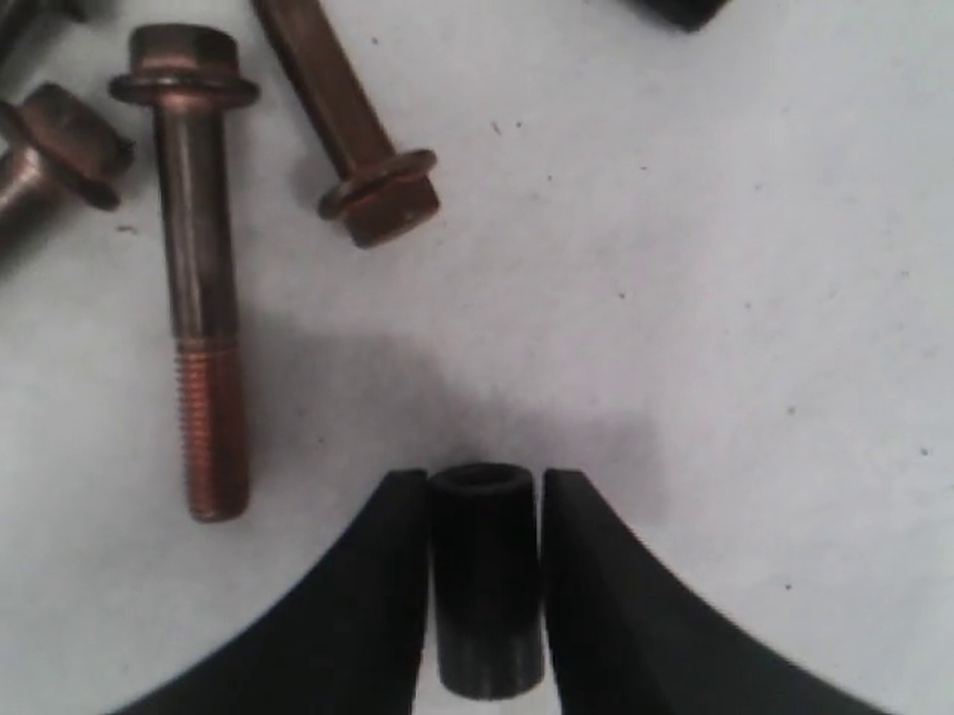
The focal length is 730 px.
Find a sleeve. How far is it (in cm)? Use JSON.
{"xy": [485, 598], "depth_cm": 10.4}
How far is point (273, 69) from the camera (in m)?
0.110
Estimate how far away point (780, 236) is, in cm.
13.0
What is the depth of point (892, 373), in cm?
13.7
